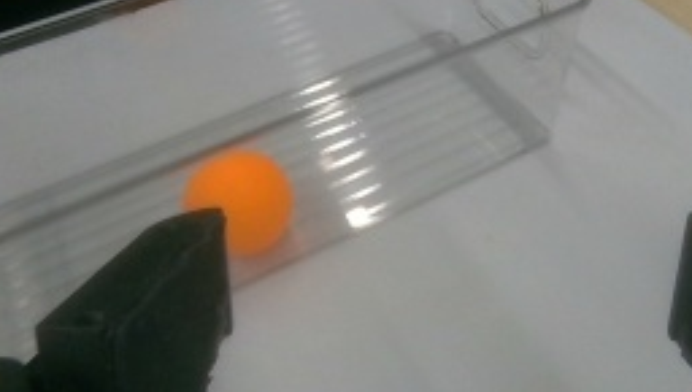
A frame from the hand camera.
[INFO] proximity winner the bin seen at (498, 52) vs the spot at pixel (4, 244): The spot at pixel (4, 244).
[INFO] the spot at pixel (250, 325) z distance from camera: 221 mm.
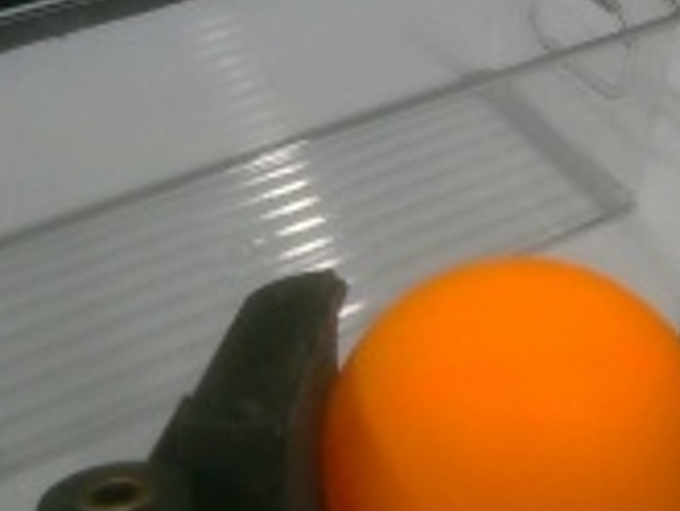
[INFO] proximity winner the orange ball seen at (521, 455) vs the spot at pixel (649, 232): The orange ball seen at (521, 455).
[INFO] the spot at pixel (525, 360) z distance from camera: 72 mm.
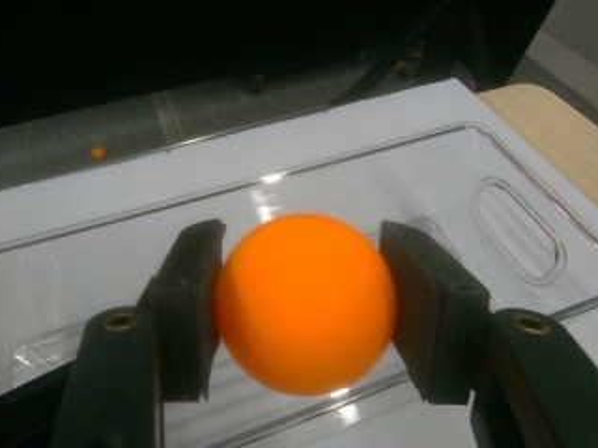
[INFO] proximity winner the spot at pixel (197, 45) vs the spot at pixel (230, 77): The spot at pixel (197, 45).
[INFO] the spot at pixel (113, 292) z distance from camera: 215 mm.
